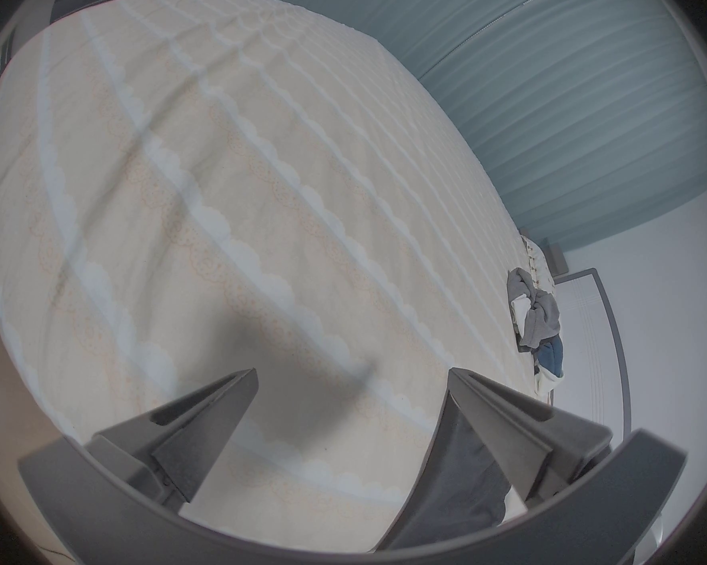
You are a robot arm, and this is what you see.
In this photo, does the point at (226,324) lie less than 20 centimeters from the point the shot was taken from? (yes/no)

yes

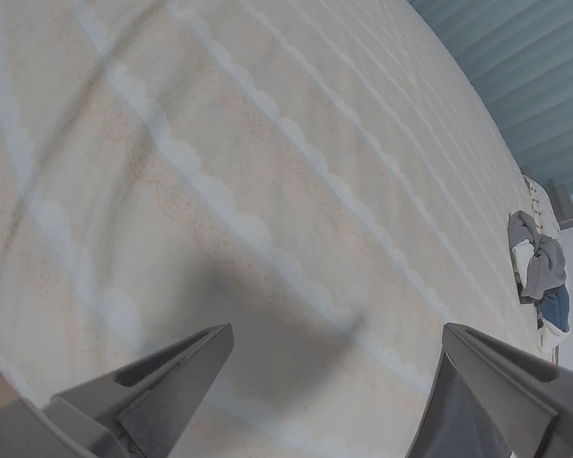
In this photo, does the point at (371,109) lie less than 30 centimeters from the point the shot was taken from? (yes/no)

yes

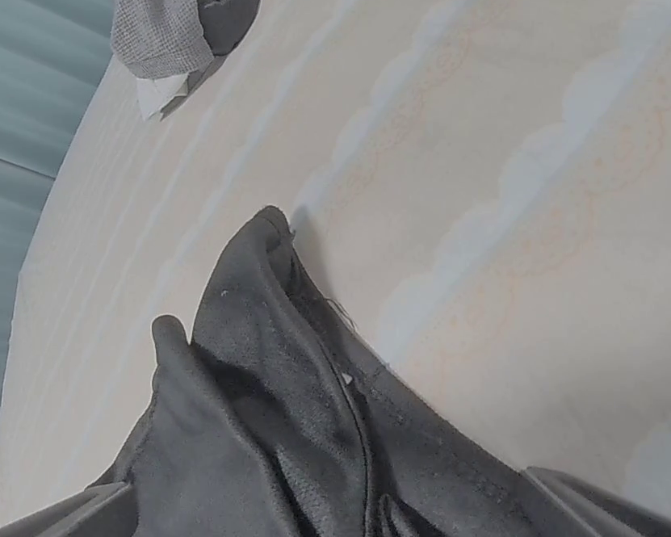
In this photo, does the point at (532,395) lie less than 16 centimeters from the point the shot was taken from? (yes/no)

yes

